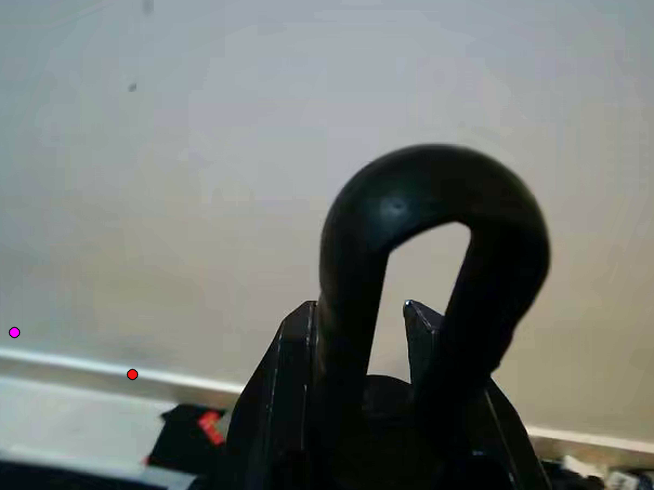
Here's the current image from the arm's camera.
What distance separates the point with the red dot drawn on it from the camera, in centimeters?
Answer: around 83.8 cm
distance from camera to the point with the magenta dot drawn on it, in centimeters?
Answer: around 80.9 cm
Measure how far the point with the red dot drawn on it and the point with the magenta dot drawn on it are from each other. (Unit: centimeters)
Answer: around 22.4 cm
